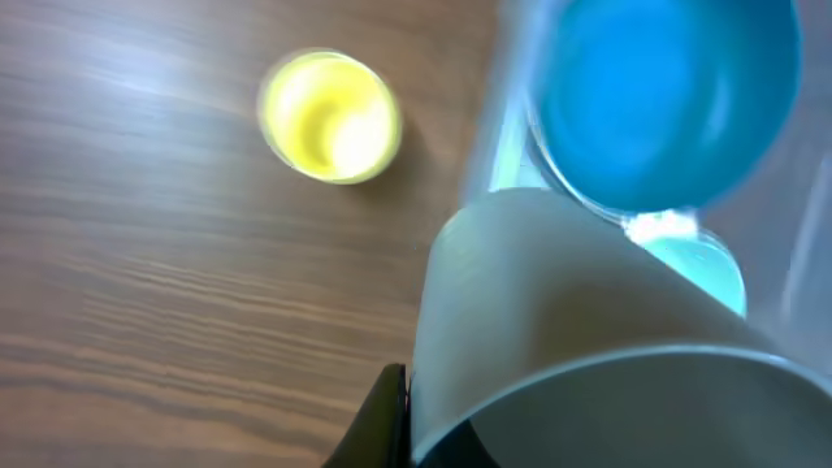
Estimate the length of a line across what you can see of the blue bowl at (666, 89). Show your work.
True size ≈ 19.1 cm
Edges: (537, 105), (791, 105)
Size in the image = 791 − 537 = 254 px
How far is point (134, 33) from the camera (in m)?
0.313
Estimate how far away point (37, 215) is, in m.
0.313
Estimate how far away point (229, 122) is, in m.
0.329
